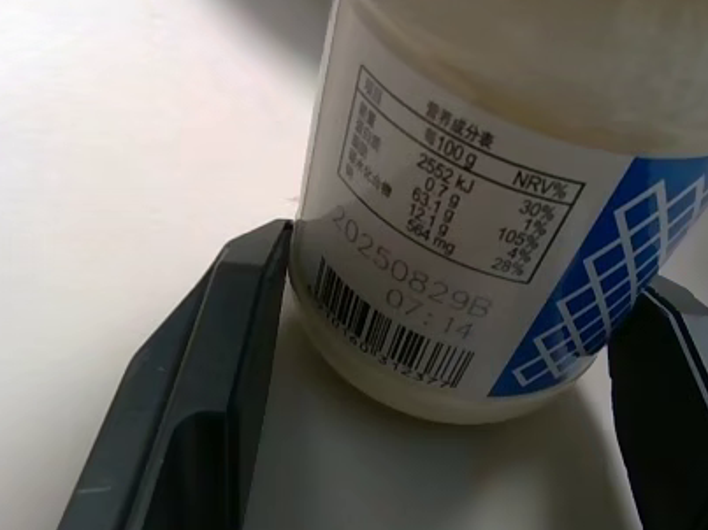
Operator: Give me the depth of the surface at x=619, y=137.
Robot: I'd say 62 millimeters.
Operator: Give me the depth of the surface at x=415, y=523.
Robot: I'd say 101 millimeters.
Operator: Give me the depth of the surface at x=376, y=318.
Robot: I'd say 87 millimeters.
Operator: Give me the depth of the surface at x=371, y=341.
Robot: I'd say 90 millimeters.
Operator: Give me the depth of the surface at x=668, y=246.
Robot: I'd say 76 millimeters.
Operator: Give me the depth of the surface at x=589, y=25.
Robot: I'd say 58 millimeters.
